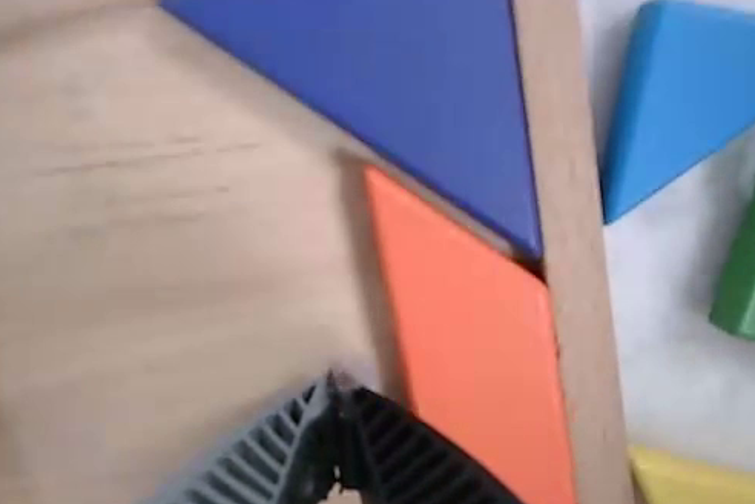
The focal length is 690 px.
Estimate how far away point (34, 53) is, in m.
0.101
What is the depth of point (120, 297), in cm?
11.4
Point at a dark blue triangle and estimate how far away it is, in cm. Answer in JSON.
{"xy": [392, 37], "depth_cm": 9.9}
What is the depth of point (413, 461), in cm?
10.5
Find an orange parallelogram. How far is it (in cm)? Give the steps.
Location: (473, 317)
Opposite edges: (404, 367), (553, 336)
Apparent size = sqrt((553 - 404)**2 + (367 - 336)**2) = 152 px
Physical size ~ 2.5 cm
Depth = focal length * physical size / apparent size = 690 * 2.5 / 152 = 11.3 cm
